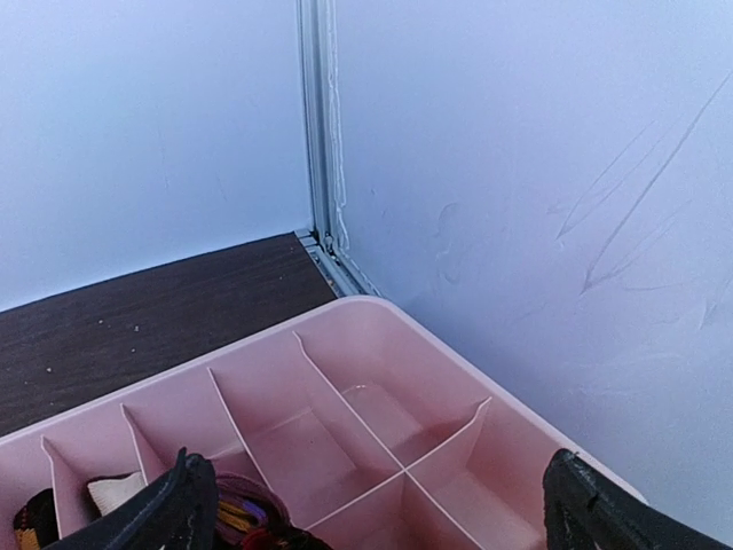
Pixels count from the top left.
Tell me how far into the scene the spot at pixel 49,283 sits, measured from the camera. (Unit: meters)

around 0.412 metres

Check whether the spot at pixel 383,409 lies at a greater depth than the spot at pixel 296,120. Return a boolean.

false

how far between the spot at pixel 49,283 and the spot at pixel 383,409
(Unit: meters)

around 0.484 metres

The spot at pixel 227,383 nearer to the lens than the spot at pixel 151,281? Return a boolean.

true

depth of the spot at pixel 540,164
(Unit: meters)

around 0.207 metres

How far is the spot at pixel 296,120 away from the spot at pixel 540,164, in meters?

around 0.358 metres

